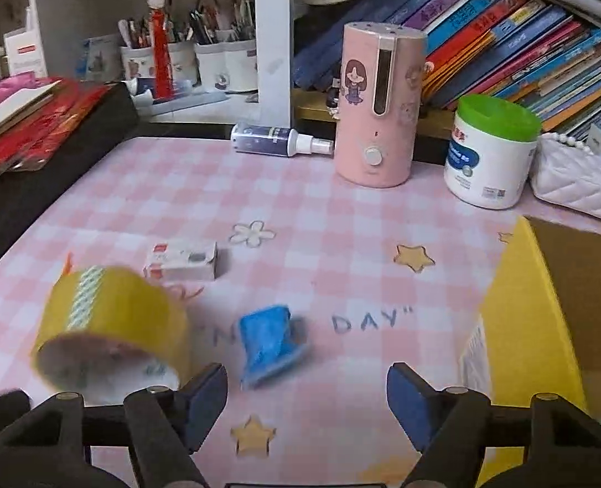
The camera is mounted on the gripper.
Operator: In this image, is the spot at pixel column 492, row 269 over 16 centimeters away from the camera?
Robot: Yes.
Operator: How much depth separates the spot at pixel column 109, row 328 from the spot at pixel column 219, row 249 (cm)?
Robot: ~16.7 centimeters.
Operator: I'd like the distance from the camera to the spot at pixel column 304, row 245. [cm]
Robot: ~35.4 centimeters.
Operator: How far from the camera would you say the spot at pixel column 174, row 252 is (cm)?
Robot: ~32.2 centimeters.
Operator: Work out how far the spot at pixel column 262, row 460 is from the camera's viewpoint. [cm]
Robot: ~20.7 centimeters.
